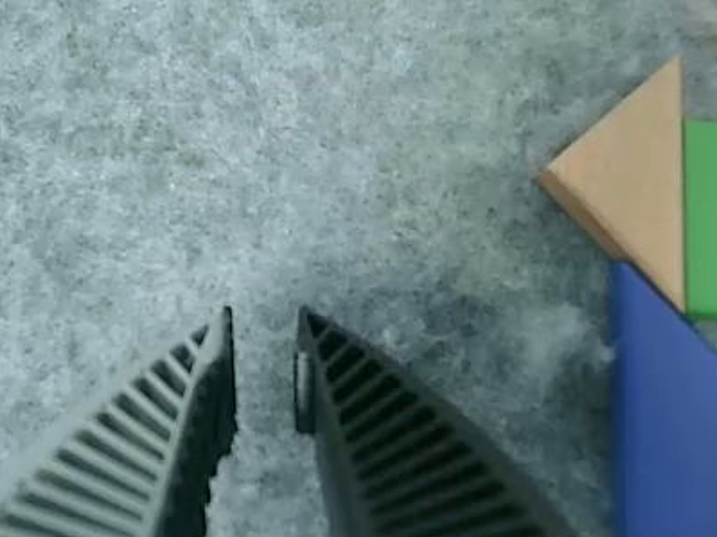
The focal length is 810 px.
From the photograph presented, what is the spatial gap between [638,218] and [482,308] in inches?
1.25

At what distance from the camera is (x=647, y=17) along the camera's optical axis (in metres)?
0.16

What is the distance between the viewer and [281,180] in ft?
0.51

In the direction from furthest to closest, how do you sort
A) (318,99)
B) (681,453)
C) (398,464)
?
(318,99), (681,453), (398,464)

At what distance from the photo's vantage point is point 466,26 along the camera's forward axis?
16.3cm

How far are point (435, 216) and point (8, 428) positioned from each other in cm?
8.8

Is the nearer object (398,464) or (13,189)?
(398,464)

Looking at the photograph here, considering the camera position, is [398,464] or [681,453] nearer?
[398,464]

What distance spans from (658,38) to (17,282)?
0.13 meters

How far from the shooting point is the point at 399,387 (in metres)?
0.11

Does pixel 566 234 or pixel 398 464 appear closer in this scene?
pixel 398 464

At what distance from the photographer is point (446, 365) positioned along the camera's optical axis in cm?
15.1

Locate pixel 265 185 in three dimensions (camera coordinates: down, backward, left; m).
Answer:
(-0.016, -0.156, 0.018)

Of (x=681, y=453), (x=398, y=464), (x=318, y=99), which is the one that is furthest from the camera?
(x=318, y=99)

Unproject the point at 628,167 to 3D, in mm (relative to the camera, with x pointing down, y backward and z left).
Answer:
(-18, -148, -48)

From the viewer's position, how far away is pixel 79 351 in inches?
5.91

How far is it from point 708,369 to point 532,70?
6.4 cm

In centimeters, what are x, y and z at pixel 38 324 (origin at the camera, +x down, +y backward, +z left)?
(1.0, -15.1, 6.0)

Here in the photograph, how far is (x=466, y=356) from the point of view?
0.15 metres

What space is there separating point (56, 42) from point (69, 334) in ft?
0.20

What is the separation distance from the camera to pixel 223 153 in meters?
0.16

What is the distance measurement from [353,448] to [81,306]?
75 millimetres

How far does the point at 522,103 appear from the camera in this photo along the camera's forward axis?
0.525ft
